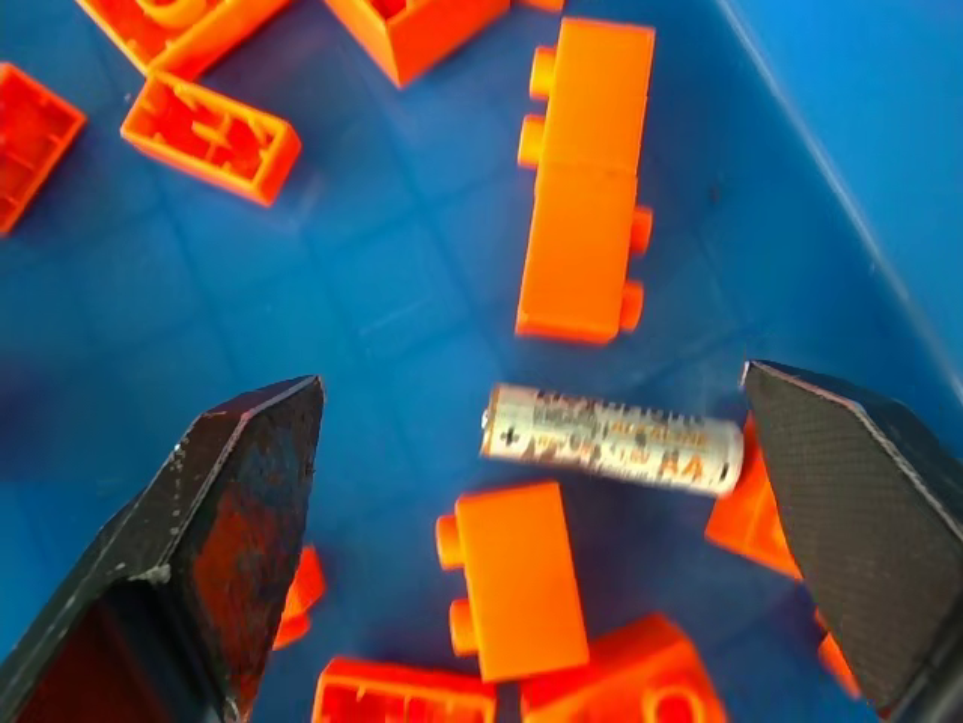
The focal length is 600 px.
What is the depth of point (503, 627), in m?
0.10
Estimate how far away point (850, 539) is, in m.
0.07
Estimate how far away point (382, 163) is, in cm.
12.5
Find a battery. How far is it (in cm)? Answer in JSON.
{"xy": [613, 439], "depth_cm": 10.6}
